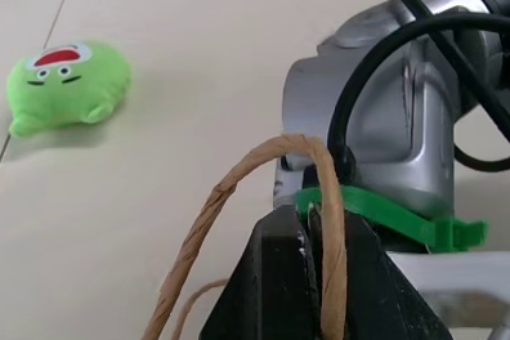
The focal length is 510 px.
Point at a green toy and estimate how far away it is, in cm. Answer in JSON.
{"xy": [76, 83], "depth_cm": 37.6}
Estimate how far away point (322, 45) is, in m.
0.213
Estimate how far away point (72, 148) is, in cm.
39.2
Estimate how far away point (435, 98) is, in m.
0.176
